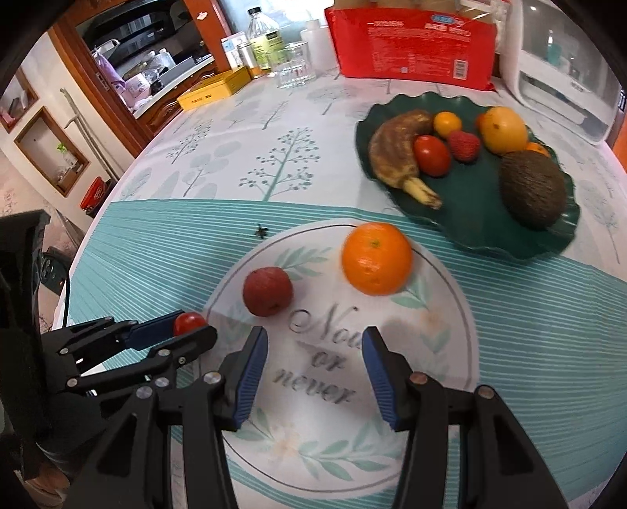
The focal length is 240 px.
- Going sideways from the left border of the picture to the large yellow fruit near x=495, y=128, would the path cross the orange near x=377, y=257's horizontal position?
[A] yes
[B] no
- A
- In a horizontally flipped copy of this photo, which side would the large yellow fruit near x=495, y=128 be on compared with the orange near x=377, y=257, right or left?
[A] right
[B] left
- B
